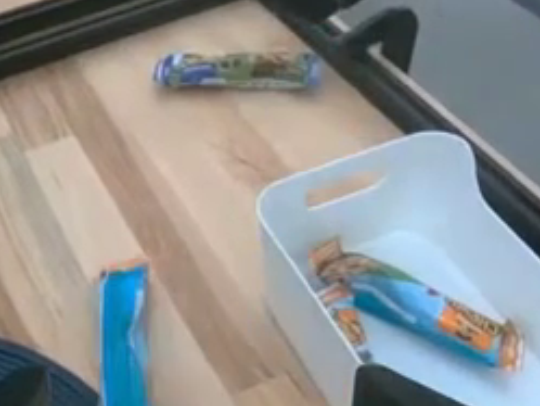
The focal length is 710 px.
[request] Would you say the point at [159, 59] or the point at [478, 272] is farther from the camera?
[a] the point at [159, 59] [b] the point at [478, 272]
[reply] [a]
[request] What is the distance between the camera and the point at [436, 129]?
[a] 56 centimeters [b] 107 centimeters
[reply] [a]
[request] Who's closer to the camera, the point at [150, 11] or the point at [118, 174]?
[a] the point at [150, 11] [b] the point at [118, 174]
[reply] [b]
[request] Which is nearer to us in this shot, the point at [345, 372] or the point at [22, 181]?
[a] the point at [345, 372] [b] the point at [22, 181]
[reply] [a]
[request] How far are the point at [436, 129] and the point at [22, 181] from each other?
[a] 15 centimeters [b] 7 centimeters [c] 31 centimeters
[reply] [c]
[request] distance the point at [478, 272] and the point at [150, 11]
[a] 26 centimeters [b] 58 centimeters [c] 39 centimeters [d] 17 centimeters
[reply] [c]
